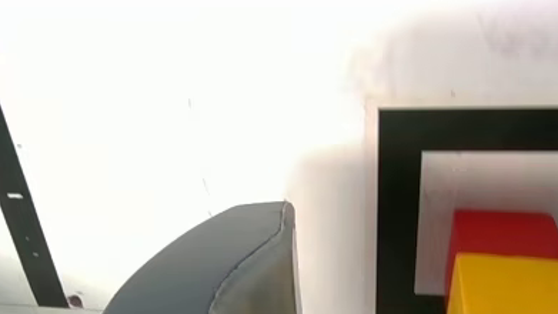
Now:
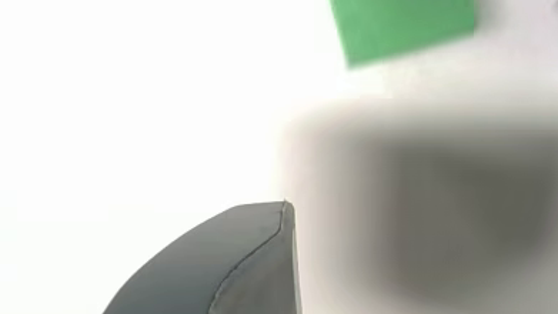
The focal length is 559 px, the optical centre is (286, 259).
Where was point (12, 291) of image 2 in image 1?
out of view
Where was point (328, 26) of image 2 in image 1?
out of view
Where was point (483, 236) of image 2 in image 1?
out of view
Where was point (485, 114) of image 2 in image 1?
out of view
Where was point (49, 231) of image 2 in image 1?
out of view
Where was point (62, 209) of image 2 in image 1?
out of view
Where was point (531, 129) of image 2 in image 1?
out of view
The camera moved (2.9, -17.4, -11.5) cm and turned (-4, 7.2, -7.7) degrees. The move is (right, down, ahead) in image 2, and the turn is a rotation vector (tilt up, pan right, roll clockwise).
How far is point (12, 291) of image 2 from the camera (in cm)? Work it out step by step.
In image 1: out of view, so can't triangulate
Estimated depth ~ 30.7 cm
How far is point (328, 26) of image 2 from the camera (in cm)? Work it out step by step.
In image 1: out of view, so can't triangulate
Estimated depth ~ 20.7 cm
